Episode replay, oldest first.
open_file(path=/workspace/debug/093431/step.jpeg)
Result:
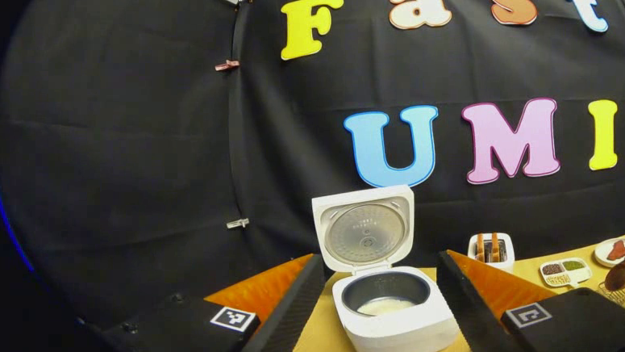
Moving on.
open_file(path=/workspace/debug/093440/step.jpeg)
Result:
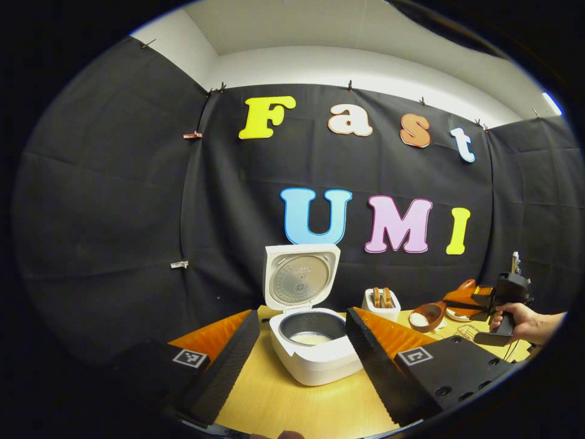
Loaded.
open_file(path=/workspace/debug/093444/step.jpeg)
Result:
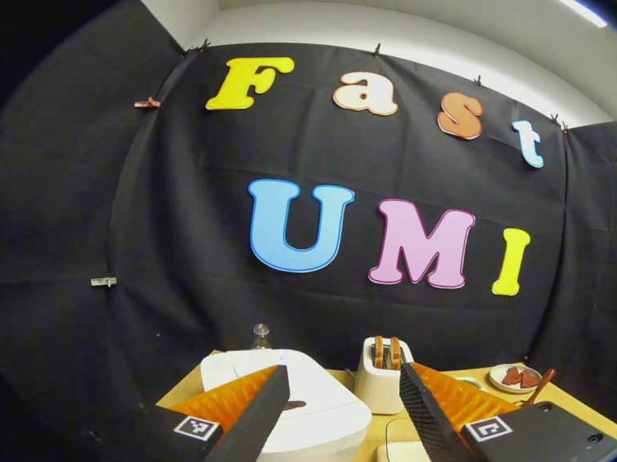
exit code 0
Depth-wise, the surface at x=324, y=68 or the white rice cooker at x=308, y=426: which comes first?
The white rice cooker at x=308, y=426.

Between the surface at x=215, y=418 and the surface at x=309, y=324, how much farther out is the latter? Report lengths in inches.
27.7 inches.

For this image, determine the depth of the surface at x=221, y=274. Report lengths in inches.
30.8 inches.

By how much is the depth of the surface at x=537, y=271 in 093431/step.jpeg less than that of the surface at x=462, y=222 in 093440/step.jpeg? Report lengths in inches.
10.6 inches.

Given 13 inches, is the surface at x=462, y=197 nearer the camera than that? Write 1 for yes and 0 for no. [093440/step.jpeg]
0

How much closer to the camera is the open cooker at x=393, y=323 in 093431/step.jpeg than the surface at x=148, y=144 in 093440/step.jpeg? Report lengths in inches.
9.3 inches.

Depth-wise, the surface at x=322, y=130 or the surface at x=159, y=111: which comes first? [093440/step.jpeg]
The surface at x=159, y=111.

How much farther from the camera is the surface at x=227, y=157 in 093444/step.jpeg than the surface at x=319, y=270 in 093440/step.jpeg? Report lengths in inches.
9.1 inches.

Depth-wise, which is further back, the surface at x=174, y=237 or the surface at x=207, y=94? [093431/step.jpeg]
The surface at x=207, y=94.

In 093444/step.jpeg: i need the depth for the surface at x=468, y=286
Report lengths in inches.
30.1 inches.

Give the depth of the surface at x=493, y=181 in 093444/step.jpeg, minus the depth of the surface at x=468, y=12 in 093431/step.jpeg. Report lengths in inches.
6.5 inches.

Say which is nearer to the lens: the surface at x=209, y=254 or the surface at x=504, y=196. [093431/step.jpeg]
The surface at x=504, y=196.

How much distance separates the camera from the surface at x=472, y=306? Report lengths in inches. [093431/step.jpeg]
3.2 inches.

